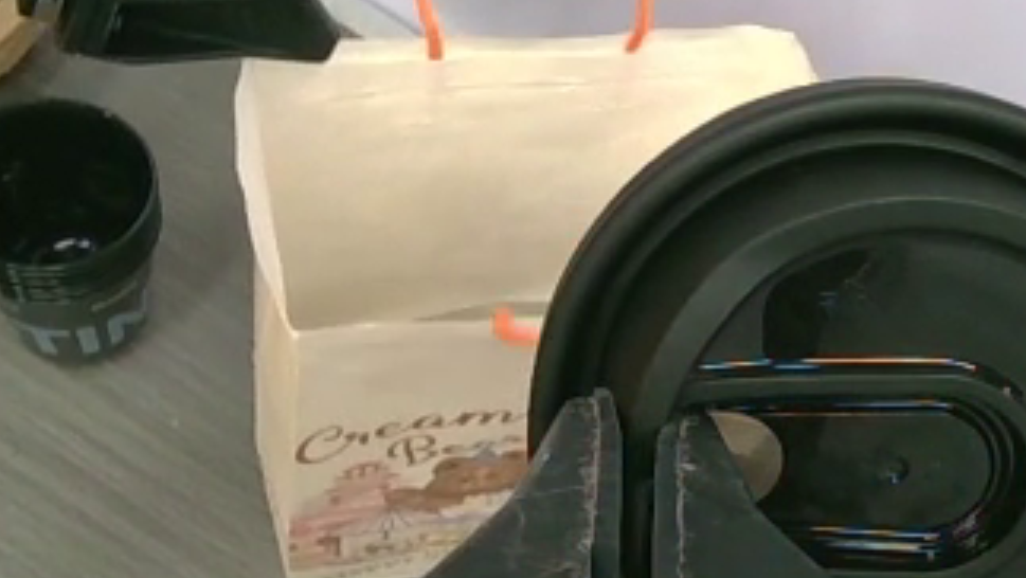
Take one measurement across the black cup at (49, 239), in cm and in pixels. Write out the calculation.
Actual size ≈ 12.4 cm
Edge pixels: (49, 100), (49, 357)
Size in pixels = 357 - 100 = 257 px
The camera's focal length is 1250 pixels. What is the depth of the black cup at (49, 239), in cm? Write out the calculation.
Depth = focal length × actual size / size in pixels = 1250 × 12.4 / 257 = 60.3 cm
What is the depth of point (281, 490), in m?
0.519
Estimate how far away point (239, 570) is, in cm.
59.4
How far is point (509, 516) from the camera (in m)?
0.104
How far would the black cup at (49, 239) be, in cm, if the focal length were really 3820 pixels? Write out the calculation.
Depth = focal length × actual size / size in pixels = 3820 × 12.4 / 257 = 184.3 cm
